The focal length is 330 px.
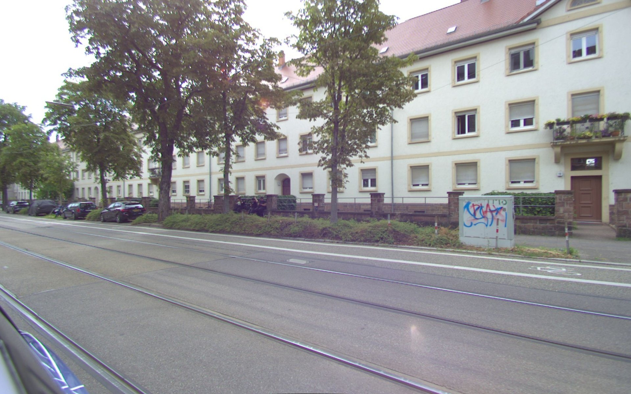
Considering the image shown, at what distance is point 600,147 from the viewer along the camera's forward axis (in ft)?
50.7

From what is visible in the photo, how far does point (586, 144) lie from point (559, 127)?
4.59 feet

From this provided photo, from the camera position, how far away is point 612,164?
15228 millimetres

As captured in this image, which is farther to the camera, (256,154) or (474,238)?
(256,154)

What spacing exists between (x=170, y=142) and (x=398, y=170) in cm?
1445

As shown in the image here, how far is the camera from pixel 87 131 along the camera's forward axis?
2395 cm

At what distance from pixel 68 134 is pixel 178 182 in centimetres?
1233

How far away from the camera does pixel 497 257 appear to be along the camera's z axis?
27.2 feet

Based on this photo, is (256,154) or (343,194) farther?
(256,154)

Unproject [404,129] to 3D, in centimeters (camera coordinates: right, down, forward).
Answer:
(610, -419, 2126)

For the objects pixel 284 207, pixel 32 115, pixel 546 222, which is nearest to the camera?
pixel 546 222

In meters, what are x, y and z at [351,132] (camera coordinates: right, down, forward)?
(1.51, -2.25, 12.00)

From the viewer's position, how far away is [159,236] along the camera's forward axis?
550 inches

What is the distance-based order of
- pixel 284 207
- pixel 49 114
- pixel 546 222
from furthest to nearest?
pixel 49 114 → pixel 284 207 → pixel 546 222

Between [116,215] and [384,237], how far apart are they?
19801 mm

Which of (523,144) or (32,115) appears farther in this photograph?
(32,115)

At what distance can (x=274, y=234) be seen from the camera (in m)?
13.3

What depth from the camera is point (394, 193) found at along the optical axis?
21.6 metres

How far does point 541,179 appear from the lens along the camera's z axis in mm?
16846

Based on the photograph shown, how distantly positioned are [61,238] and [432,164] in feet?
63.6

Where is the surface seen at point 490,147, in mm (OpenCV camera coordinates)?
(10030, -2642, 18254)

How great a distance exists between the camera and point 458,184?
19.5 metres

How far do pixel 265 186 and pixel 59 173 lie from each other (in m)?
20.6
